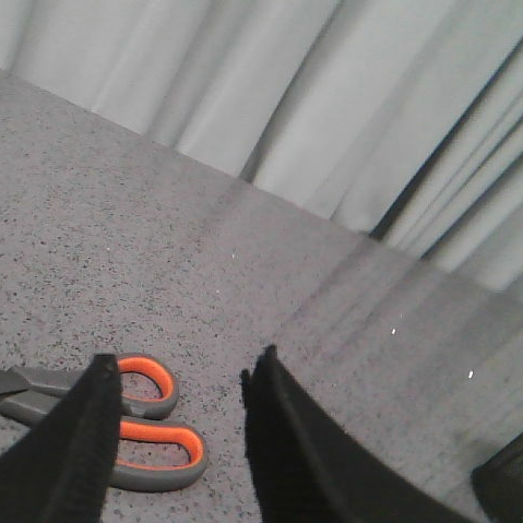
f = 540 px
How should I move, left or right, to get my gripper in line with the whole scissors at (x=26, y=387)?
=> The whole scissors at (x=26, y=387) lies to the gripper's left.
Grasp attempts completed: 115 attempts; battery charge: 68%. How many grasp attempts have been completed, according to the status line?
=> 115 attempts
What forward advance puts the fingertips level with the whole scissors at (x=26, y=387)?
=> For the fingertips to be even with the whole scissors at (x=26, y=387), the arm must advance 11.4 centimetres.
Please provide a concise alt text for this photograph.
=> A pair of grey and orange scissors lies on a speckled grey surface before a pale curtain, with dark gripper fingers in the foreground.
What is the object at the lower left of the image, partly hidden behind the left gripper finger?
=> It is a pair of scissors.
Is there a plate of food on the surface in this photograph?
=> No, there is no plate of food on the surface.
